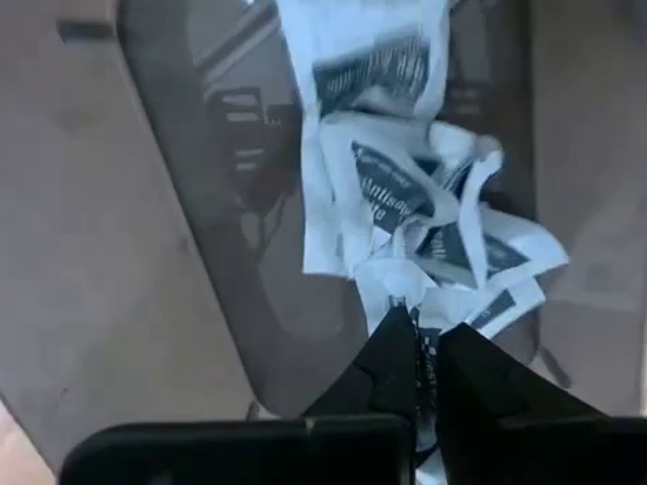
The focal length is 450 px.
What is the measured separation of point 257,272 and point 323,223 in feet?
0.121

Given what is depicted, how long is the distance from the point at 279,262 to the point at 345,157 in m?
0.051

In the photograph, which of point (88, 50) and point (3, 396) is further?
point (3, 396)

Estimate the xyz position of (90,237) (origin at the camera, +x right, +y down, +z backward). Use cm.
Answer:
(-7.8, -0.2, -16.0)

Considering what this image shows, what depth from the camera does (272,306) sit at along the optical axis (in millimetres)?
169

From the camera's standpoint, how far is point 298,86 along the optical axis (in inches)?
5.31

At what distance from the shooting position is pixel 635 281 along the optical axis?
0.530ft

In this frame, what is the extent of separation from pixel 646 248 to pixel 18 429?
26.0 centimetres

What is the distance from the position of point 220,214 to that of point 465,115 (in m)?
0.087

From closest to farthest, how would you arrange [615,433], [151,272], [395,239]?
[615,433] < [395,239] < [151,272]

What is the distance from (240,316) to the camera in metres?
0.171

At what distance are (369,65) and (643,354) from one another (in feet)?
0.541

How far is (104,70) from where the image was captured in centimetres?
13.9

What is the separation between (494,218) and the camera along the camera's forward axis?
0.460 ft

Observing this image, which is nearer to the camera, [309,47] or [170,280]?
[309,47]

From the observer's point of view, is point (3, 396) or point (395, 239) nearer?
point (395, 239)

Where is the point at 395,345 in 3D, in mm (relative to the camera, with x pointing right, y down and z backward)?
(13, 19, -82)

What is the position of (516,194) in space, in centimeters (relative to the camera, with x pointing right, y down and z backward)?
(6.7, -1.7, -14.9)

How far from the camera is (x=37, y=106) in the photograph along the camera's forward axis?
144 mm

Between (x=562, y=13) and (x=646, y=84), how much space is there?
0.038 metres

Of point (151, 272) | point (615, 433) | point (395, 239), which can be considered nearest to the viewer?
point (615, 433)

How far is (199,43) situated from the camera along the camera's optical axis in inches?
5.29

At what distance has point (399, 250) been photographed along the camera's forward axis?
0.125 meters
